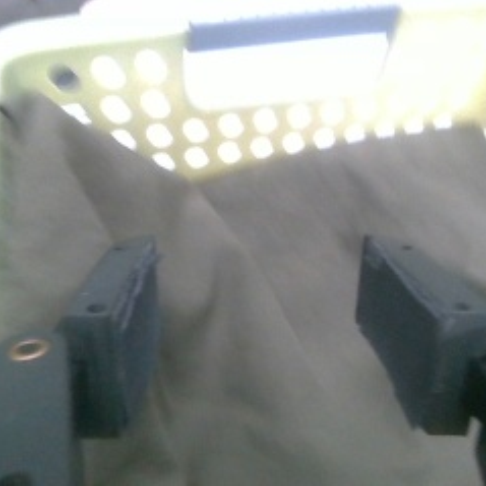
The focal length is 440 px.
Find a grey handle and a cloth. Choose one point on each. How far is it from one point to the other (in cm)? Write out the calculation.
Grey handle: at (293, 29), depth ≈ 15.5 cm
Cloth: at (273, 304), depth ≈ 15.5 cm
Difference in the image plane ≈ 9.7 cm
Depth difference = 15.5 - 15.5 = 0.0 cm
Straight-line distance = √(difference in the image plane² + depth difference²) = √(9.7² + 0.0²) = 9.7 cm
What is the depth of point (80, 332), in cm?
6.9
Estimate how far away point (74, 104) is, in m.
0.157
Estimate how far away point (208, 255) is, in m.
0.159
